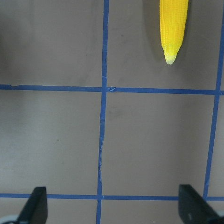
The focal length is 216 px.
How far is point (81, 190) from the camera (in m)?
0.479
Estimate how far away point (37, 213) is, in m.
0.121
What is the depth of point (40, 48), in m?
0.430
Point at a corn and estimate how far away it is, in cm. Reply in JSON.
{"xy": [174, 23], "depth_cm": 38.7}
